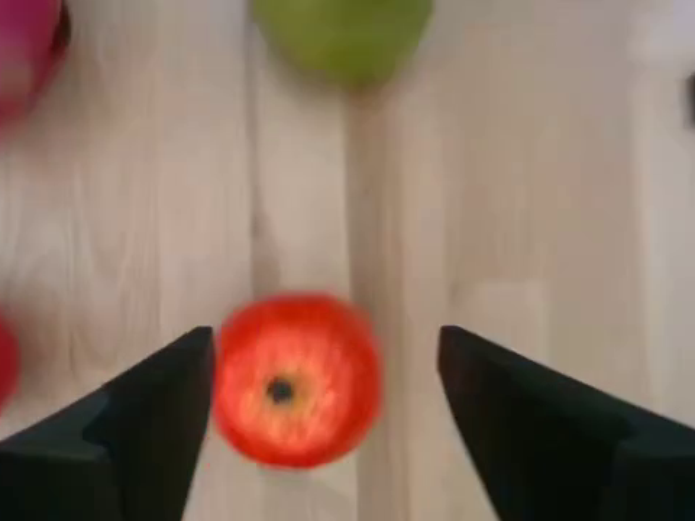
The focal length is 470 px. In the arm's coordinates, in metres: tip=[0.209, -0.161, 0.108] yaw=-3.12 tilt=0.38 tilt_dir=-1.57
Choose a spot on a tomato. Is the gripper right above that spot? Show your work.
Tomato: pixel (297, 366)
Where the gripper would land: (311, 322)
Error right in the image ≈ -0.005 m
Error up in the image ≈ -0.015 m
Image right, in the arm's axes = (cos(yaw), sin(yaw)) = (cos(-3.12), sin(-3.12)) = (-1.000, -0.022)
Image up, in the arm's axes = (-sin(yaw), cos(yaw)) = (0.022, -1.000)
Move = error right · image right + error up · image up = -0.005 · (-1.000, -0.022) + (-0.015) · (0.022, -1.000) = (0.005, 0.015) m
Target = tip + move = (0.209, -0.161) + (0.005, 0.015) = (0.214, -0.146) m
Length of the move = √(0.005² + 0.015²) = 0.016 m
Lined up (within 0.02 m)? 0.016 < 0.02, so yes
